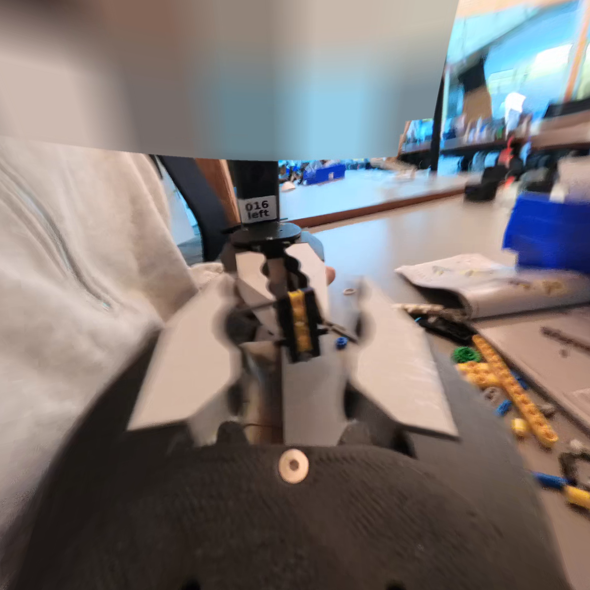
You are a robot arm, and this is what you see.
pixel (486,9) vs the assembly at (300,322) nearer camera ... The assembly at (300,322)
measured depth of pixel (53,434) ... 10.1 centimeters
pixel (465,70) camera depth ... 201.7 centimeters
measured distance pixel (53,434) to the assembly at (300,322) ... 12.4 centimeters
